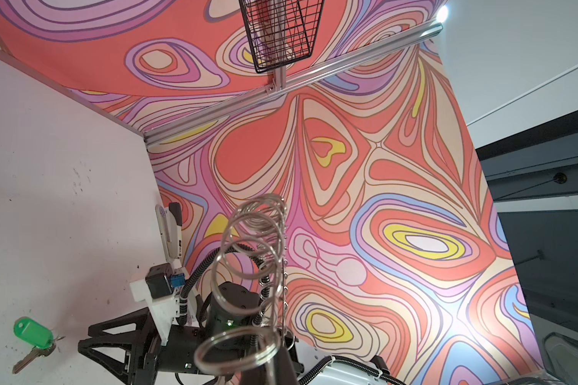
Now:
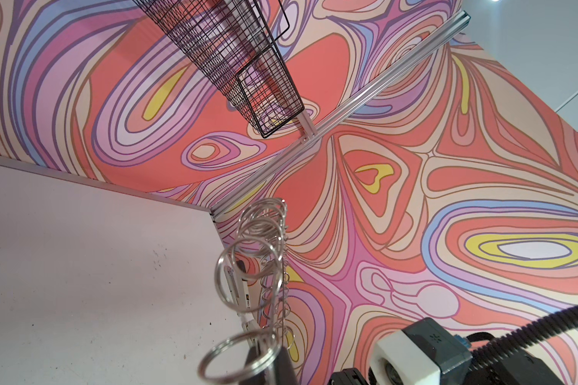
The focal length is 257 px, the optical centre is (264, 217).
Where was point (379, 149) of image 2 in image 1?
[338, 126]
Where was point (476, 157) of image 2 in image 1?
[411, 158]
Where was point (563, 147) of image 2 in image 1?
[467, 170]
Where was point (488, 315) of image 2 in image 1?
[384, 288]
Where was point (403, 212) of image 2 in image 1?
[344, 190]
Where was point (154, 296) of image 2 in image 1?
[73, 227]
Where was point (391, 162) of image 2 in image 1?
[345, 142]
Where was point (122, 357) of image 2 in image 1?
[28, 300]
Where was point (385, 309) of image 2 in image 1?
[309, 272]
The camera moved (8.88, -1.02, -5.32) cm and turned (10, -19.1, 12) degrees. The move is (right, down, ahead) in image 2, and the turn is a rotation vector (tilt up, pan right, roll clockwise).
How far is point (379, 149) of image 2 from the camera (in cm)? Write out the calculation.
Match in image 1: (338, 126)
Lens distortion: small, but non-square pixels can throw off triangulation
Depth by eye ~ 78.3 cm
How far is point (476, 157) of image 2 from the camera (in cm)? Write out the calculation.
Match in image 1: (411, 158)
Lens distortion: small
Corrected for the turn = (411, 158) rotated by (-10, 19.1, -12) degrees = (530, 147)
Parallax in x = 530 - 476 = 54 px
Pixels from centre = 530 - 264 = 266 px
Depth = (focal length * move right - pixels from centre * move ahead) / parallax = (257 * 8.88 - 266 * (-5.32)) / 54 = (2282.16 - (-1415.12)) / 54 = 3697.28 / 54 = 68.5 cm
